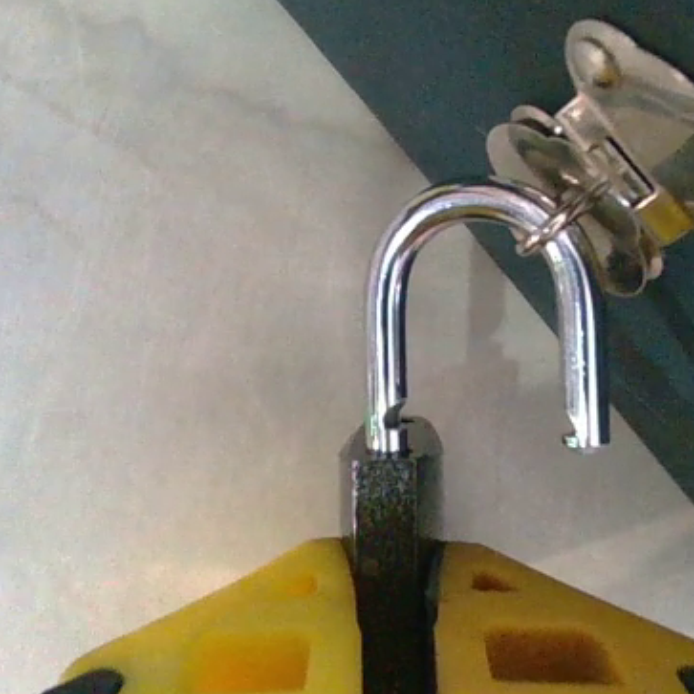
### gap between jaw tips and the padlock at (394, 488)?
Roughly 1.7 cm

